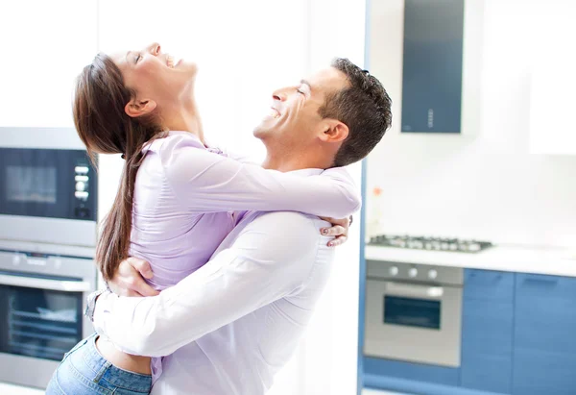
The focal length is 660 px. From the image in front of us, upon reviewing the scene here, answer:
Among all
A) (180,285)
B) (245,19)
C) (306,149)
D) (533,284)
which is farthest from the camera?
(533,284)

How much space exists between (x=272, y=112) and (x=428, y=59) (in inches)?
111

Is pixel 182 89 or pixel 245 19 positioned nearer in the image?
pixel 182 89

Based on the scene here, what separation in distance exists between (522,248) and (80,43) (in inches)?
121

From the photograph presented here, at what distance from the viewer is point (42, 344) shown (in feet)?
10.0

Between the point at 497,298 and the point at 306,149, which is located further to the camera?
the point at 497,298

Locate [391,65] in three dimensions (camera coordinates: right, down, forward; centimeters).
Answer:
(76, -97, 484)

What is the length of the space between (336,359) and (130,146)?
158 centimetres

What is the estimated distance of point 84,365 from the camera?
152 cm

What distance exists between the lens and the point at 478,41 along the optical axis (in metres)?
4.30

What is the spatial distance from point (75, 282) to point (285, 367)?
3.31ft

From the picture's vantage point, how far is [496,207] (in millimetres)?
4523

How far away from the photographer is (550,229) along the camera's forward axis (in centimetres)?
437

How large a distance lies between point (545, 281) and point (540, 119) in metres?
0.97

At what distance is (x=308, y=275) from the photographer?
55.0 inches

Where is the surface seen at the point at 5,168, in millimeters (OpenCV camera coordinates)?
(-1334, -136, 3098)

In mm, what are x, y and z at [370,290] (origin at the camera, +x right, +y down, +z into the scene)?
(526, 596, 4203)

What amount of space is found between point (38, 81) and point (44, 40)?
7.3 inches

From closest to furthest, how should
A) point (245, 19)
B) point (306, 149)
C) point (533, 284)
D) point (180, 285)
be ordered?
1. point (180, 285)
2. point (306, 149)
3. point (245, 19)
4. point (533, 284)

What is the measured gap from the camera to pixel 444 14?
420 cm

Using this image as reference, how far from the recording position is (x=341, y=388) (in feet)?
9.30

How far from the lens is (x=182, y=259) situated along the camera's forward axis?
1.48m
